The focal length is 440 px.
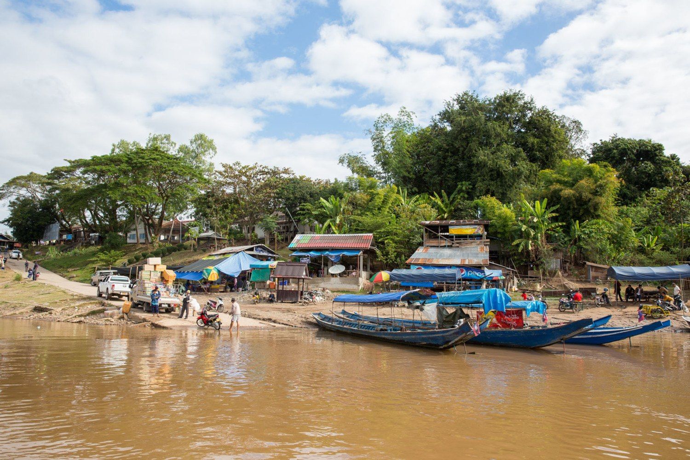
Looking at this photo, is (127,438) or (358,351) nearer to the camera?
(127,438)

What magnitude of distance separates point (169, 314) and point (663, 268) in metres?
24.1

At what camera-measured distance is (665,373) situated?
452 inches

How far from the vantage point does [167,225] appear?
57781 mm

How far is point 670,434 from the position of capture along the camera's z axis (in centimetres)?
684

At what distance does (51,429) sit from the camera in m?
6.09

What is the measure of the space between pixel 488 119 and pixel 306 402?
35.5 meters

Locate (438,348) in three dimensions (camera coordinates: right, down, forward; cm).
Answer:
(306, 390, 1443)

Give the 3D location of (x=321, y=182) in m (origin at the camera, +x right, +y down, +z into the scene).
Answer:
(-2.49, -5.01, 46.28)

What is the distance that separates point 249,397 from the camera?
800 cm

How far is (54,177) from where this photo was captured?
47875 millimetres

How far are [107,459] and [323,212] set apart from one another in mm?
34369

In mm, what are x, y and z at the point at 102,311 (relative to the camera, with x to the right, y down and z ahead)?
(-11080, 3728, 20078)

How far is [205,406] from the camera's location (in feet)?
24.2

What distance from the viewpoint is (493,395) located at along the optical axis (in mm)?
8961

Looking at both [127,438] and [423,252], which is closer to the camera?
[127,438]

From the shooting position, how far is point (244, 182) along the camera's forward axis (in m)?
42.5

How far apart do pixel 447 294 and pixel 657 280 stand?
13.7 metres

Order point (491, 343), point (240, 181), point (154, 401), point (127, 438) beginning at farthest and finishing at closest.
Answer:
point (240, 181) > point (491, 343) > point (154, 401) > point (127, 438)

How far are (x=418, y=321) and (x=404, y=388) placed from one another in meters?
8.27

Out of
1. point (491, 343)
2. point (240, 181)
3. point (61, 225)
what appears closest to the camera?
point (491, 343)

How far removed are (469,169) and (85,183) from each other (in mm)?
37678

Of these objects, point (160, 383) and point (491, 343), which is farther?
point (491, 343)
